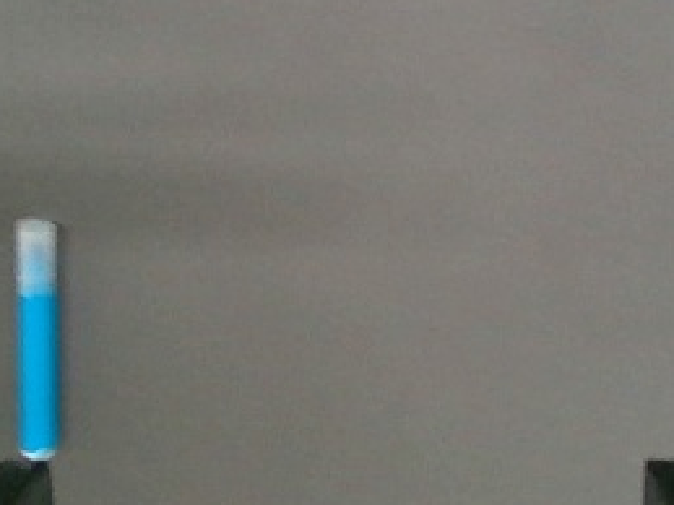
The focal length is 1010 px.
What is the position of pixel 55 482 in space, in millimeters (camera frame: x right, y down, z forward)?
(-145, 118, 546)

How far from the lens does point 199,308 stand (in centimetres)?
48.2

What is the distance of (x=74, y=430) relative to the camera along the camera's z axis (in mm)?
527

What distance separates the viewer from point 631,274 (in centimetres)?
44.7

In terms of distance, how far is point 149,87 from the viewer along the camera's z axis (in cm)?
42.9

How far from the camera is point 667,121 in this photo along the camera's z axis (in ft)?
1.346

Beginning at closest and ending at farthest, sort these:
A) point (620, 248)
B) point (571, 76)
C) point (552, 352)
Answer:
1. point (571, 76)
2. point (620, 248)
3. point (552, 352)

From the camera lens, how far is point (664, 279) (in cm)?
44.7

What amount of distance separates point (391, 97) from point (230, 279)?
0.387ft

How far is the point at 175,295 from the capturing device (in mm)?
480

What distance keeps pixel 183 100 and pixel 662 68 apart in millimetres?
201

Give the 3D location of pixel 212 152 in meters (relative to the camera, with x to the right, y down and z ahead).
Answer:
(-0.054, -0.044, 0.441)

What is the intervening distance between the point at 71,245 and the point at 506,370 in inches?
8.28

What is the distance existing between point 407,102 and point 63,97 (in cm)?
14.8

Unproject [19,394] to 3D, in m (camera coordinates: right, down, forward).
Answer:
(-0.157, 0.069, 0.519)

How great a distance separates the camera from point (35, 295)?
48.1 centimetres

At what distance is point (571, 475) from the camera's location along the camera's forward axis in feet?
1.662

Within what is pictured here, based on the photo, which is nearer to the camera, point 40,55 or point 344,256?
point 40,55

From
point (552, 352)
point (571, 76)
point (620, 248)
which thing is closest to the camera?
point (571, 76)

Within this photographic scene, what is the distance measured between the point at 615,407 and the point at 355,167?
173 millimetres

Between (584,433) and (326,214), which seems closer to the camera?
(326,214)

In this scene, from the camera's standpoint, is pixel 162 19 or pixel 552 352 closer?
pixel 162 19
